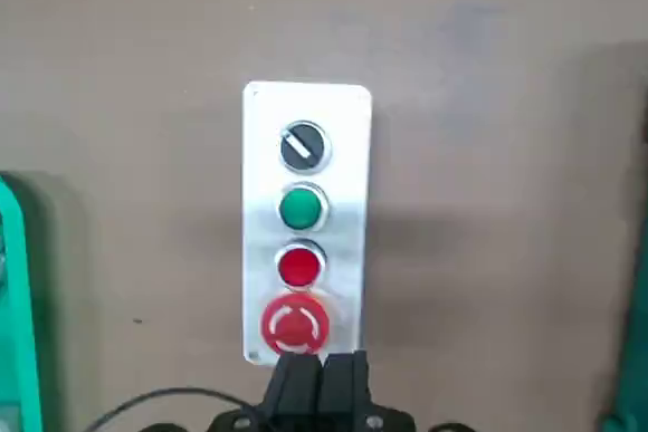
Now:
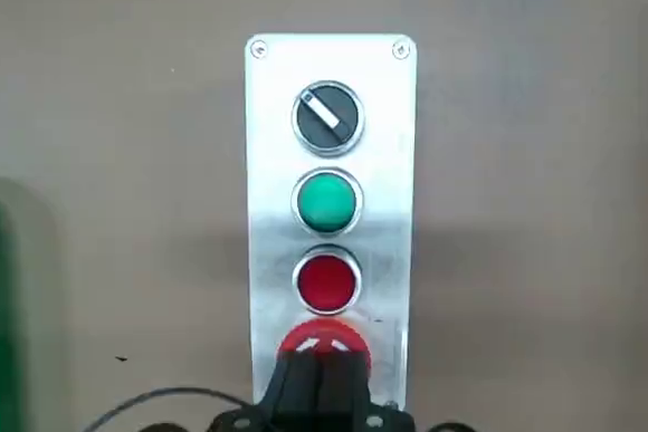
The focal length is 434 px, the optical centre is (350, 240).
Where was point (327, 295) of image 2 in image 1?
[299, 275]
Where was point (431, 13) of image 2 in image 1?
[394, 55]
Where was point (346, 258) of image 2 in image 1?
[315, 250]
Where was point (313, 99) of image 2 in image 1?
[291, 137]
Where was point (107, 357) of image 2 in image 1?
[126, 320]
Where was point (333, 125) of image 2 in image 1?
[305, 156]
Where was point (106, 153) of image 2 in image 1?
[129, 155]
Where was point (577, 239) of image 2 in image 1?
[503, 238]
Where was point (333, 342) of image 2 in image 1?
[301, 309]
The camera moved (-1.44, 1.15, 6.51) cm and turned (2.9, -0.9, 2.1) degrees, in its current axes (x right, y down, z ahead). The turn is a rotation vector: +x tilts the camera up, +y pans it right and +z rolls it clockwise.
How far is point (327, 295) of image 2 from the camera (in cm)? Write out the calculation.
Same point in image 1: (299, 275)
Lens distortion: small
Without the rotation = (299, 275) rotated by (-2.9, 0.9, -2.1) degrees = (307, 299)
Disparity in x = 307 − 327 = -20 px
Pixels from centre = 307 − 350 = -43 px
Depth = (focal length × move right − pixels from centre × move ahead) / disparity = (434 × (-1.44) − (-43) × 6.51) / (-20) = (-624.96 − (-279.93)) / (-20) = -345.03 / (-20) = 17.3 cm
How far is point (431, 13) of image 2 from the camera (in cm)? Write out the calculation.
Same point in image 1: (394, 55)
Lens distortion: small
Without the rotation = (394, 55) rotated by (-2.9, 0.9, -2.1) degrees = (394, 79)
Disparity in y = 79 − 13 = 66 px
Pixels from centre = 79 − 240 = -161 px
Depth = (focal length × move down − pixels from centre × move ahead) / disparity = (434 × 1.15 − (-161) × 6.51) / 66 = (499.1 − (-1048.11)) / 66 = 1547.21 / 66 = 23.4 cm
